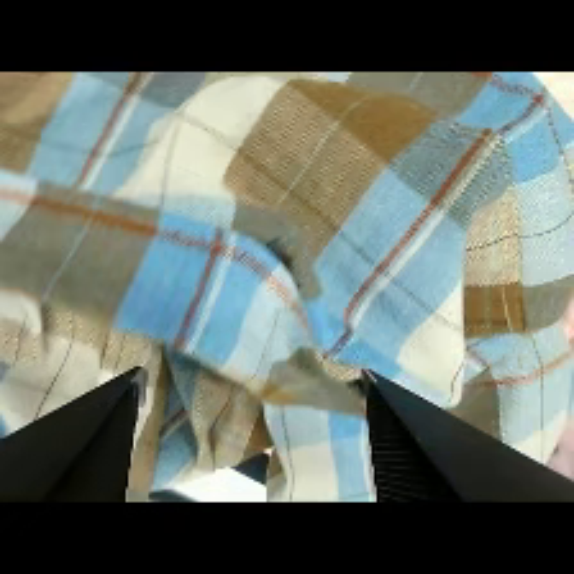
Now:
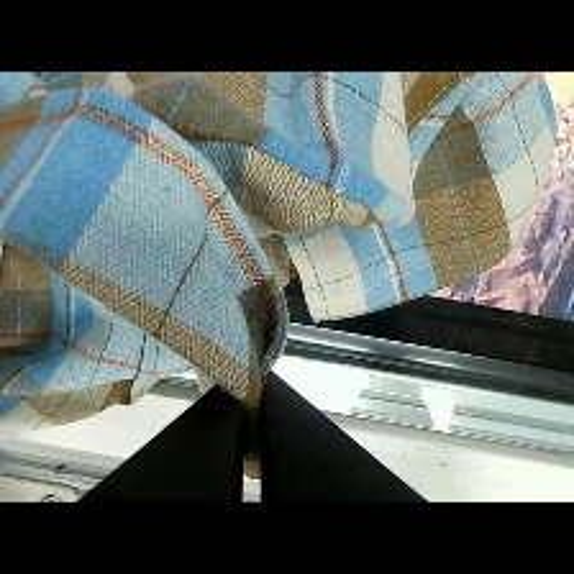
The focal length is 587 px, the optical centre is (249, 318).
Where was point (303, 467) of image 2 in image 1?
on the gripper
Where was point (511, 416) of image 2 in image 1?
out of view
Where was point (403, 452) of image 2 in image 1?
out of view
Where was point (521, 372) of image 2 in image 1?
out of view
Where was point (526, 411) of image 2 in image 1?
out of view
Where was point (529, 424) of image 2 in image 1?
out of view
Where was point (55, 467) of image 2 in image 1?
out of view
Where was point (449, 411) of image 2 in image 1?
out of view
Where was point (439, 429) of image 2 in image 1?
out of view
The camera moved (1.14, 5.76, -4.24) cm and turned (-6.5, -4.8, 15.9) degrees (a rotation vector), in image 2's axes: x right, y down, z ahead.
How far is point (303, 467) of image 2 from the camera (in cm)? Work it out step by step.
Match in image 1: it moves with the camera, so can't triangulate
Depth ≈ 7.6 cm
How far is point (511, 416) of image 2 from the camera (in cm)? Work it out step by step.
Match in image 1: out of view, so can't triangulate
Depth ≈ 40.6 cm
